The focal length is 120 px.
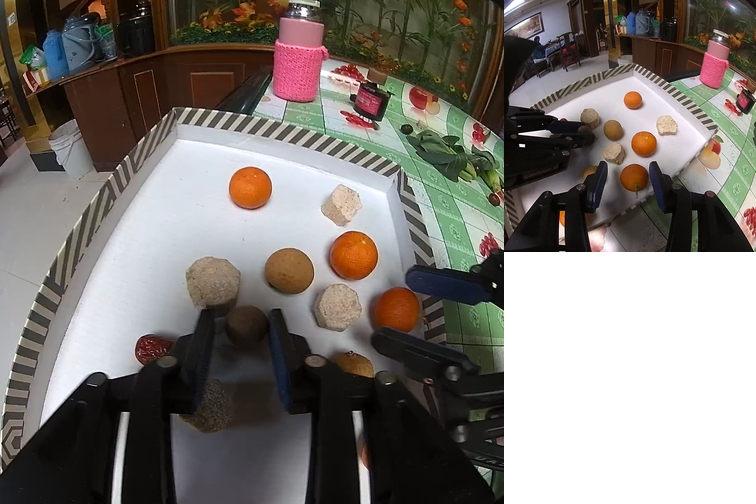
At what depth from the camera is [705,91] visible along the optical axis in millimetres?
277

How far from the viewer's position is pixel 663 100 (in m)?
0.222

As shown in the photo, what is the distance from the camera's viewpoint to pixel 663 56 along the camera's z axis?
1.148 metres

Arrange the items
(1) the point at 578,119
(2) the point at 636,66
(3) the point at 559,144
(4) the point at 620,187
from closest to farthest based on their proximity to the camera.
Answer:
1. (3) the point at 559,144
2. (4) the point at 620,187
3. (1) the point at 578,119
4. (2) the point at 636,66

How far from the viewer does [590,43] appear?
2.761m

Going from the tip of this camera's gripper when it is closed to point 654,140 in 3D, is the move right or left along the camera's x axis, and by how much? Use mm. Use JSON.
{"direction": "right", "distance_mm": 32}

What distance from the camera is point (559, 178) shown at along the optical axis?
0.130 metres

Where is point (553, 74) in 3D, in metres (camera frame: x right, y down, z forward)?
(-1.988, -1.407, 2.476)

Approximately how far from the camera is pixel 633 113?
20.1cm

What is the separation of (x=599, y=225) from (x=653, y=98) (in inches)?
8.73

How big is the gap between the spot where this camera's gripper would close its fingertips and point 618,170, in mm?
22

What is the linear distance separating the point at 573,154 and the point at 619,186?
80 millimetres

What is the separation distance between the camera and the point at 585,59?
2.913m

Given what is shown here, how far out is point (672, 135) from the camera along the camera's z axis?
6.90 inches

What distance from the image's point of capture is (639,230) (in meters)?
0.095

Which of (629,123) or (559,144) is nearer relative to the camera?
(559,144)

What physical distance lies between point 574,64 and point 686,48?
9.518ft

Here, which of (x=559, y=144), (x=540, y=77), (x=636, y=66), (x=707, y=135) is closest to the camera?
(x=559, y=144)

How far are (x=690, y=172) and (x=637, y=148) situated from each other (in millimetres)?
84

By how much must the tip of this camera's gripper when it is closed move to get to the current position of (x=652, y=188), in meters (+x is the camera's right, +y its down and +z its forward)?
(0.028, 0.030, 0.000)

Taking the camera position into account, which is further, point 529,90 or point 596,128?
point 529,90

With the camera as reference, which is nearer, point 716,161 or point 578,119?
point 716,161

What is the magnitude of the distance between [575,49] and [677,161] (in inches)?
123.65

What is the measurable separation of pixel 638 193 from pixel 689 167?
8.1 cm

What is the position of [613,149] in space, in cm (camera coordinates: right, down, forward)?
(-2.0, 2.9, 14.1)

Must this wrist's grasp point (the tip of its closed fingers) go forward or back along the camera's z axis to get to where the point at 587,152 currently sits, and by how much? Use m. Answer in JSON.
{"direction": "forward", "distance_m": 0.030}

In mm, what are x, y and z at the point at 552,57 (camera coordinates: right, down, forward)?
(-2158, -1962, 2408)
